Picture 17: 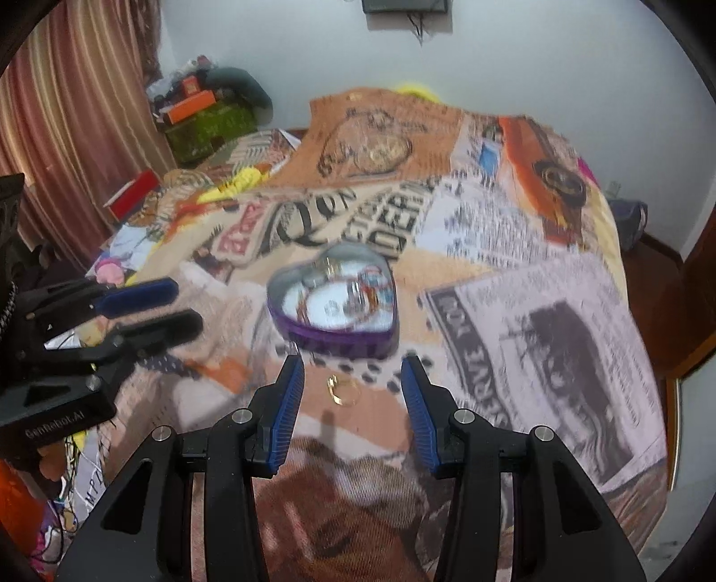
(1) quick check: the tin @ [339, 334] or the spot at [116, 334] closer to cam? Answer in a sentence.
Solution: Of the tin @ [339, 334] and the spot at [116, 334], nearest the camera position is the spot at [116, 334].
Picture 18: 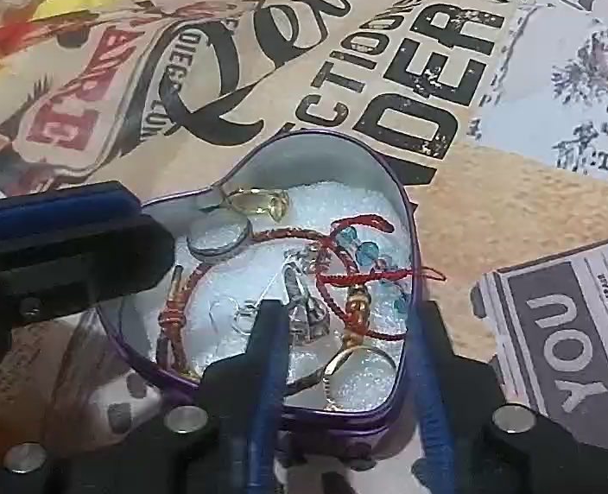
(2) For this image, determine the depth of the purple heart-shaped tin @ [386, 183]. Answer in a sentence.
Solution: Along the camera's viewing axis, the purple heart-shaped tin @ [386, 183] is 163 mm out.
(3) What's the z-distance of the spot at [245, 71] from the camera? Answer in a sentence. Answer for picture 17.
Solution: The spot at [245, 71] lies at roughly 1138 mm from the camera.
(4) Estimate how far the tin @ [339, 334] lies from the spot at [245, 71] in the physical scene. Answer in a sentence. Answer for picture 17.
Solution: The tin @ [339, 334] lies at a distance from the spot at [245, 71] of about 1747 mm.
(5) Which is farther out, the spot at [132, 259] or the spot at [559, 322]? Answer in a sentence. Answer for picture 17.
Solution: Between the spot at [132, 259] and the spot at [559, 322], the object deeper in the scene is the spot at [132, 259].
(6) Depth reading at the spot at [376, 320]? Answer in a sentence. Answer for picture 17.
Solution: From the look of it, the spot at [376, 320] is 189 mm from the camera.
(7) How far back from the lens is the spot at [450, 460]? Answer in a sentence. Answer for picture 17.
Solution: The spot at [450, 460] has a depth from the camera of 63 mm.
